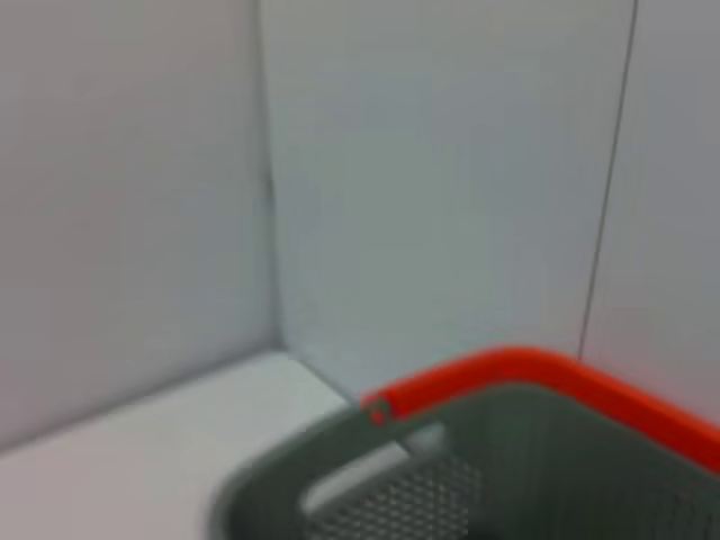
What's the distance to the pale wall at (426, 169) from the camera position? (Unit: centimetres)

Depth: 52.3 centimetres.

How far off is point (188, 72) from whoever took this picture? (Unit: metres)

0.611 metres or so.

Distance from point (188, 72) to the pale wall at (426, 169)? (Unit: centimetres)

Just about 24.4 centimetres.

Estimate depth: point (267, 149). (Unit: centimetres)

Approximately 68.7 centimetres.

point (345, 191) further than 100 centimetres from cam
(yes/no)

No

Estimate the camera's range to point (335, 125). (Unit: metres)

Maybe 0.596 metres.

